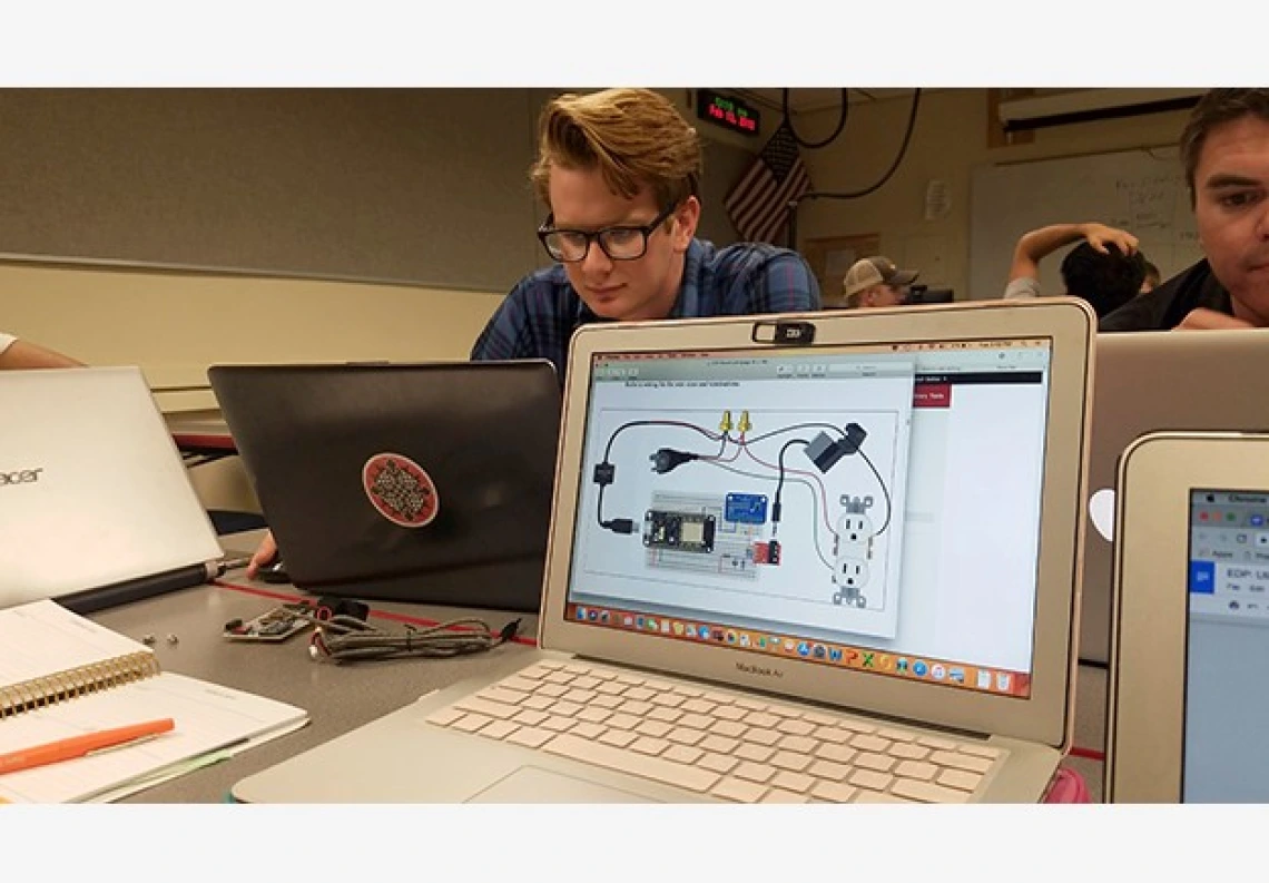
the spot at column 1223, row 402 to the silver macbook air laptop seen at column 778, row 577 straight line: 251 millimeters.
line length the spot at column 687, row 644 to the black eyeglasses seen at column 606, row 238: 497 millimeters.
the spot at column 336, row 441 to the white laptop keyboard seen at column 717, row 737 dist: 362 millimeters.
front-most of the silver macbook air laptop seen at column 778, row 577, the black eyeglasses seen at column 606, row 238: The silver macbook air laptop.
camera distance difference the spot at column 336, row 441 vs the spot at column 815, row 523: 186 millimeters.
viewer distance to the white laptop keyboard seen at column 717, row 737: 553 millimeters.
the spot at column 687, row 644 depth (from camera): 615 millimeters.
